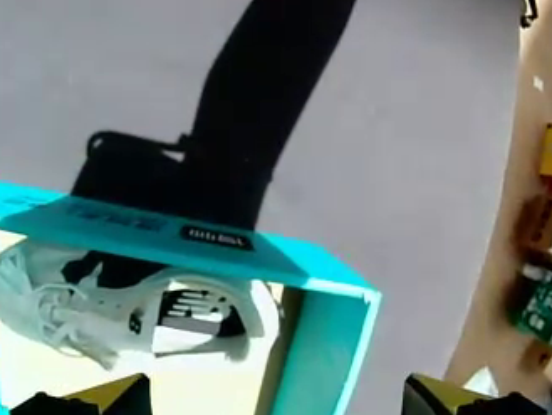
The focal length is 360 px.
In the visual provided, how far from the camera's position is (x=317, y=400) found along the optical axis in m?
0.27

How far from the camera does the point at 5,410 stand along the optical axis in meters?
0.30

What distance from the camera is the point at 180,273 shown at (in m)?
0.25

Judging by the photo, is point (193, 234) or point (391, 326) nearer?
point (193, 234)

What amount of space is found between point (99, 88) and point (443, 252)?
41.8 cm

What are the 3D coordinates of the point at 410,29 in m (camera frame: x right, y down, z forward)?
(0.151, -0.208, 0.352)

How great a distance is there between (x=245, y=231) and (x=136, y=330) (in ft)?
0.47

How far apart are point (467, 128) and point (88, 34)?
433 millimetres

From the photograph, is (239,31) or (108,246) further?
(239,31)

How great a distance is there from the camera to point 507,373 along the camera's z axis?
56.01 inches

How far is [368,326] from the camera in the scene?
8.87 inches

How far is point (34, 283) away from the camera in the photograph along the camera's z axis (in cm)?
23.6

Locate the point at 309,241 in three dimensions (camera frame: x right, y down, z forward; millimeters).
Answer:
(34, 34, 358)

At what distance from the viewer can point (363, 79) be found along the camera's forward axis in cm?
34.9

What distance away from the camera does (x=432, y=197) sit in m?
0.38

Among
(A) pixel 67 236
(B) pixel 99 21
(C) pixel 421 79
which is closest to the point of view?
(A) pixel 67 236

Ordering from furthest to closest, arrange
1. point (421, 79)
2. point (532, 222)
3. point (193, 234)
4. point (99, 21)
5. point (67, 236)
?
point (532, 222)
point (421, 79)
point (99, 21)
point (193, 234)
point (67, 236)

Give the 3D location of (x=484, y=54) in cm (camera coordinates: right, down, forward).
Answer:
(26.5, -20.5, 37.2)

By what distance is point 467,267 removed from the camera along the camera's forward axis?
1.312 feet

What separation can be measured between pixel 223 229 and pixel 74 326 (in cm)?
15.6

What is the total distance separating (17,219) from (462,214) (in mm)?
439

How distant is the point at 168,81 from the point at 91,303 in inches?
8.34

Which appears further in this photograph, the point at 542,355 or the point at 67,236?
the point at 542,355
